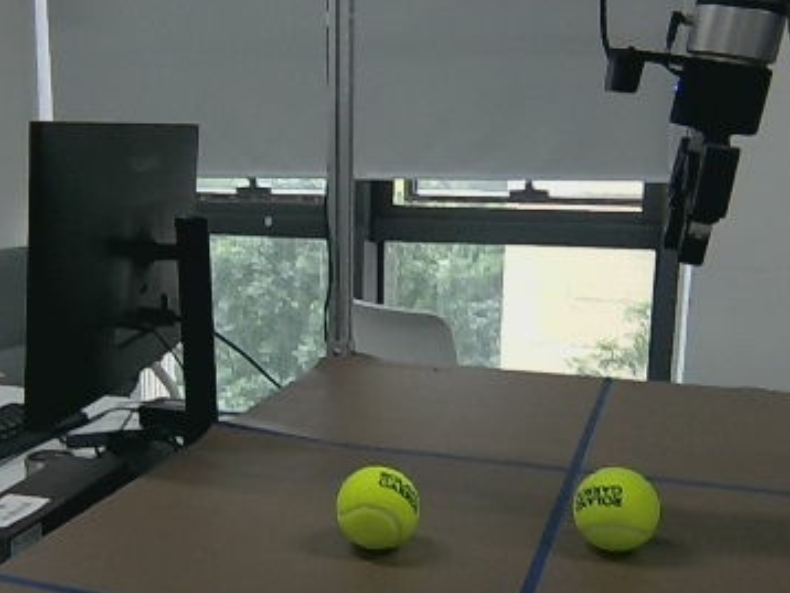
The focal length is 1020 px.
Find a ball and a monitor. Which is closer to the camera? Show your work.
Ball: at (616, 503), depth ≈ 81.5 cm
Monitor: at (111, 184), depth ≈ 114.9 cm
Compare the depths: 81.5 < 114.9
Closer: ball
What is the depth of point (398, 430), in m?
1.151
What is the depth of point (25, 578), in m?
0.789
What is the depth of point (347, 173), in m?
1.449
